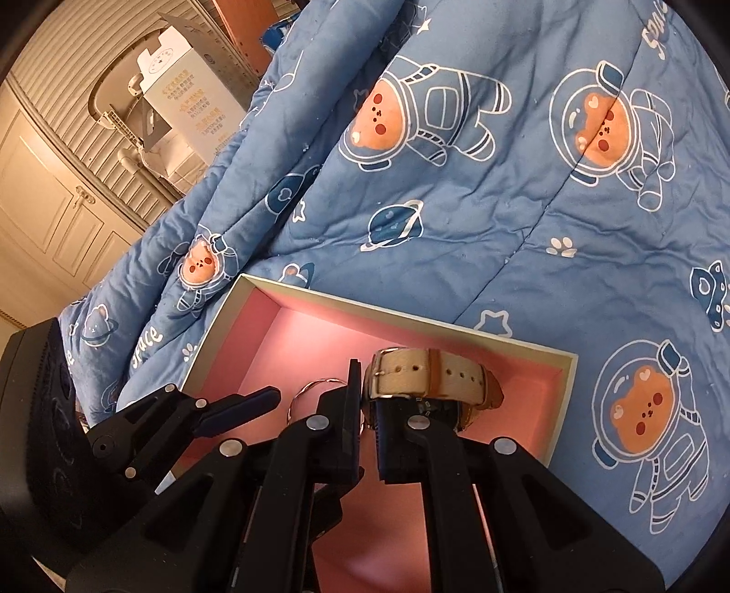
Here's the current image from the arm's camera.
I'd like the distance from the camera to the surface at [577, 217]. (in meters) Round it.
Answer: ~0.14 m
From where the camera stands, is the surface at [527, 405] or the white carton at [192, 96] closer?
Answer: the surface at [527, 405]
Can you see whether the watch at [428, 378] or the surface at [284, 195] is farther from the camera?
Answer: the surface at [284, 195]
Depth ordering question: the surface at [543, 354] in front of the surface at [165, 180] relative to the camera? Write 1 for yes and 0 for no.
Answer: 1
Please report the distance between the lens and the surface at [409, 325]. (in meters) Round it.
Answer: ~0.12 m
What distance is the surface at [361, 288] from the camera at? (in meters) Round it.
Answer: ~0.19 m
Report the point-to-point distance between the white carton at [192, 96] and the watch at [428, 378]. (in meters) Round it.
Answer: ~0.49 m
